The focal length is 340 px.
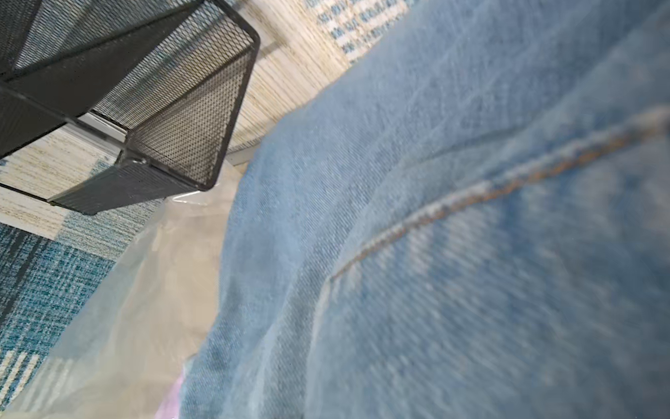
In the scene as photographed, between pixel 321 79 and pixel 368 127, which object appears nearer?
pixel 368 127

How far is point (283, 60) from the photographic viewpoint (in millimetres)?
307

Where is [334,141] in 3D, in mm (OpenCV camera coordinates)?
(0, -32, 175)

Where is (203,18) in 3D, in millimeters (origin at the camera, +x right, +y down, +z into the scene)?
(-98, -134, 263)

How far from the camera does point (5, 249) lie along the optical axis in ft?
1.543

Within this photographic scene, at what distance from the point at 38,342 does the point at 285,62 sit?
19.96 inches

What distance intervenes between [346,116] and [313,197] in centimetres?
4.2

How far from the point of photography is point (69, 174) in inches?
20.69

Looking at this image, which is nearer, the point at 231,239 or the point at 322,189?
the point at 322,189

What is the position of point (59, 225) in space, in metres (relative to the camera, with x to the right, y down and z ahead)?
(-0.401, 0.023, 0.511)

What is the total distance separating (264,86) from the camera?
13.45 inches

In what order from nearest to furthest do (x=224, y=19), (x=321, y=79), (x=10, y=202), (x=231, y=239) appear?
(x=231, y=239)
(x=224, y=19)
(x=321, y=79)
(x=10, y=202)

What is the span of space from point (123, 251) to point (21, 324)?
0.147 m

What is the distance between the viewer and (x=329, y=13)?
0.835 feet

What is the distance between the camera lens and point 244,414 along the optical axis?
139 mm

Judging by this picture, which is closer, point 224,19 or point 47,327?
point 224,19

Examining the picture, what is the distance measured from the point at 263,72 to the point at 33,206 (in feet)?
1.346

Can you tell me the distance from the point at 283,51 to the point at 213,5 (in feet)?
0.223

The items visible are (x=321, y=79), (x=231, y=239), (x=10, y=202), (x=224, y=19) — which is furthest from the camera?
(x=10, y=202)

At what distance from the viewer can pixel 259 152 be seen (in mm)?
237

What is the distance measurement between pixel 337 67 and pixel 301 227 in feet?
0.566

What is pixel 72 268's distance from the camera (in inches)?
20.35

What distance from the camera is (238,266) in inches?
7.70
